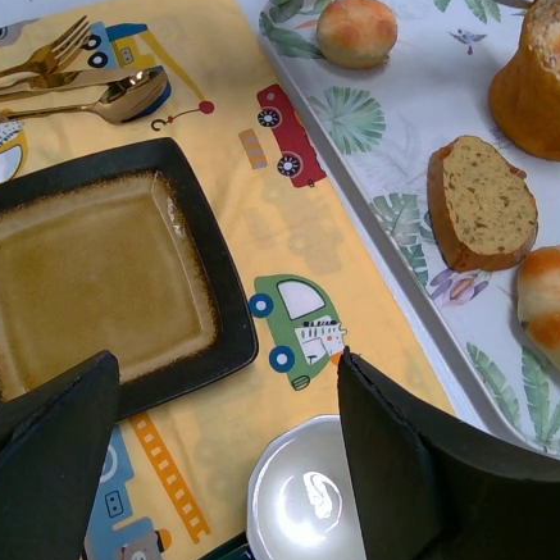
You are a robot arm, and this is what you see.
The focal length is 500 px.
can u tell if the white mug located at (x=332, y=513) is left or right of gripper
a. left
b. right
b
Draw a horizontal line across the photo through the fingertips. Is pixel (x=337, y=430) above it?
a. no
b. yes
a
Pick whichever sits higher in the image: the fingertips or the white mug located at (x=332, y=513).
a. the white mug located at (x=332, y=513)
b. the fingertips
b
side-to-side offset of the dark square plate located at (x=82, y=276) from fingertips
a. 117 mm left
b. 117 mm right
a
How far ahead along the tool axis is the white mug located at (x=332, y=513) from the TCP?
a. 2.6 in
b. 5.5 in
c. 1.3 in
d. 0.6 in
d
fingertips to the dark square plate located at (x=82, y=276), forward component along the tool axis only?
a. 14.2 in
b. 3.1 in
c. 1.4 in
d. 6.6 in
d
